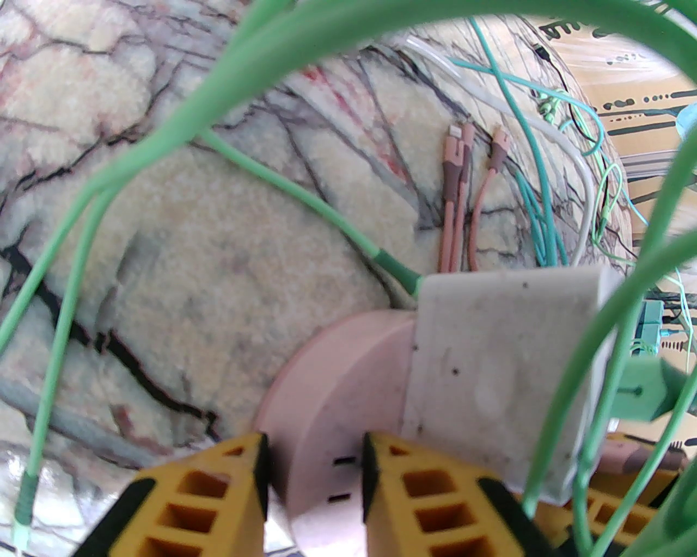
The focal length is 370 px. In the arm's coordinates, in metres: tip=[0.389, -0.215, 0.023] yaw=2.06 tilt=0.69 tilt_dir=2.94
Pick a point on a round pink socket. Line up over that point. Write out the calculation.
Round pink socket: pixel (326, 391)
Where the gripper would land: (299, 436)
Gap right in the picture ≈ 0.004 m
Gap up in the picture ≈ 0.015 m
Picture right, in the arm's axes = (cos(yaw), sin(yaw)) = (cos(2.06), sin(2.06)) = (-0.470, 0.883)
Picture up, in the arm's axes = (-sin(yaw), cos(yaw)) = (-0.883, -0.470)
Move = gap right * picture right + gap up * picture up = 0.004 * (-0.470, 0.883) + 0.015 * (-0.883, -0.470) = (-0.015, -0.004) m
Goal = tip + move = (0.389, -0.215) + (-0.015, -0.004) = (0.374, -0.219) m
Distance to move = sqrt((-0.015)^2 + (-0.004)^2) = 0.016 m
Lined up before the move (within 0.02 m)? 0.016 < 0.02, so yes
